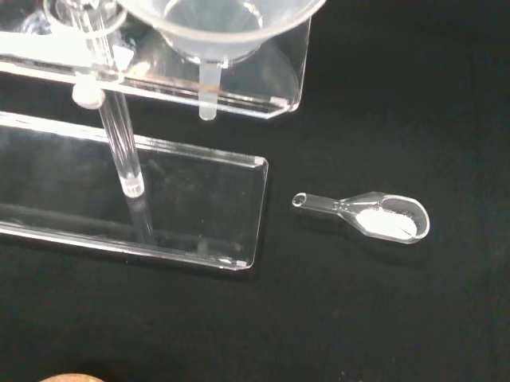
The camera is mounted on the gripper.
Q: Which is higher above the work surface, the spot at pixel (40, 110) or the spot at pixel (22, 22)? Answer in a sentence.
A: The spot at pixel (22, 22) is higher.
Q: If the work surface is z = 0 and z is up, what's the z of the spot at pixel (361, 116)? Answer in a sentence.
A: It's 0.000 metres up.
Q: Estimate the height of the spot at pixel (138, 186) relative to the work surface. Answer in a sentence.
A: Its height is 0.016 metres.
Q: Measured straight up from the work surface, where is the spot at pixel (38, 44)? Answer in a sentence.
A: It's 0.180 metres up.
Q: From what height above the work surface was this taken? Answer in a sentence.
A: It's 0.343 metres up.
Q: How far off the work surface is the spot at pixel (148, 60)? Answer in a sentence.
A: It's 0.179 metres up.
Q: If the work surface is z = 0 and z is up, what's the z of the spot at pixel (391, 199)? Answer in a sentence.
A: It's 0.023 metres up.
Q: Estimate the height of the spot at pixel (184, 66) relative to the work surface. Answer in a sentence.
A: Its height is 0.180 metres.
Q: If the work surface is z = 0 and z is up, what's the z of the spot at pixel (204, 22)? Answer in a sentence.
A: Its height is 0.185 metres.
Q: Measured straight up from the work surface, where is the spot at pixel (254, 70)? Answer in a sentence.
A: Its height is 0.183 metres.
